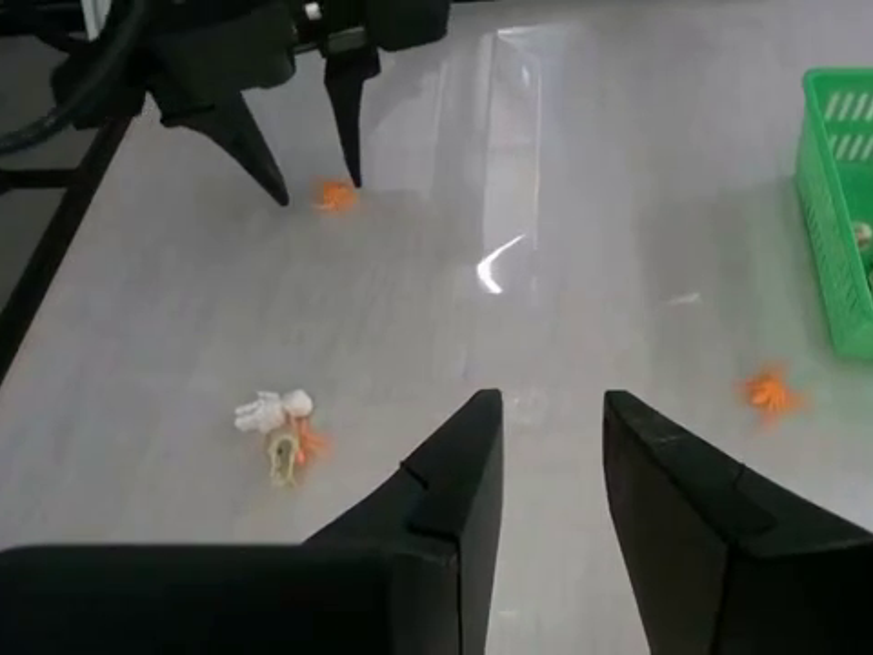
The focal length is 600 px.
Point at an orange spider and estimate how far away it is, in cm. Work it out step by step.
Position in the image: (773, 399)
Endpoints: (757, 374), (785, 412)
Size in the image = √((785 − 757)² + (412 − 374)²) = 47 px
Physical size ≈ 2.1 cm
Distance from the camera = focal length × physical size / size in the image = 600 × 2.1 / 47 = 26.8 cm
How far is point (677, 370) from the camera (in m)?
0.286
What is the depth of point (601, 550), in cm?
24.8
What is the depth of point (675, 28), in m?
0.424
